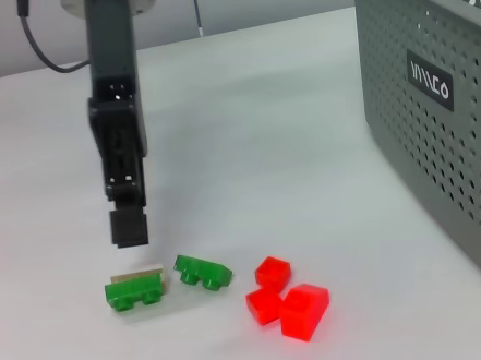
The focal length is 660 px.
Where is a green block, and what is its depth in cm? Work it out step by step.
Pixel: (195, 270)
Edges: (175, 267), (230, 280)
Span in pixels = √((230 - 175)² + (280 - 267)²) = 57 px
Actual span ≈ 3.4 cm
Distance = focal length · actual span / span in pixels = 660 · 3.4 / 57 = 39.4 cm
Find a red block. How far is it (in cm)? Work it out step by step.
Pixel: (304, 304)
Edges: (296, 337), (310, 285)
Span in pixels = √((310 - 296)² + (337 - 285)²) = 54 px
Actual span ≈ 2.8 cm
Distance = focal length · actual span / span in pixels = 660 · 2.8 / 54 = 34.2 cm
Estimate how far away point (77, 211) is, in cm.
48.3
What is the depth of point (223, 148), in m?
0.54
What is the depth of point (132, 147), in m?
0.36
